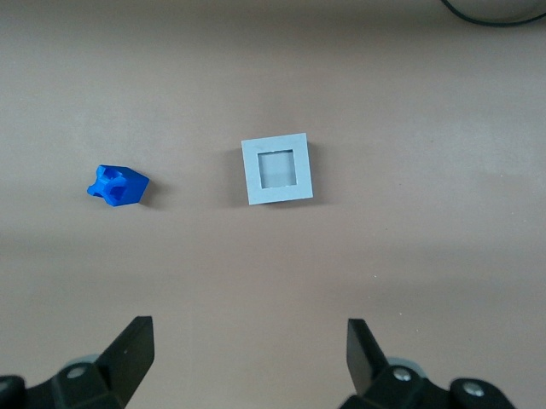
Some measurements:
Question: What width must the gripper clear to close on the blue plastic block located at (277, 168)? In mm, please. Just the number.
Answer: 89

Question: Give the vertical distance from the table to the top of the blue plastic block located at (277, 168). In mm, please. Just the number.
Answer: 80

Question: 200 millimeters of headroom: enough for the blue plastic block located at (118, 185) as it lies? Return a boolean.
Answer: True

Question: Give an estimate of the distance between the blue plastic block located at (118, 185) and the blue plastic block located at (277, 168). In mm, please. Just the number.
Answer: 223

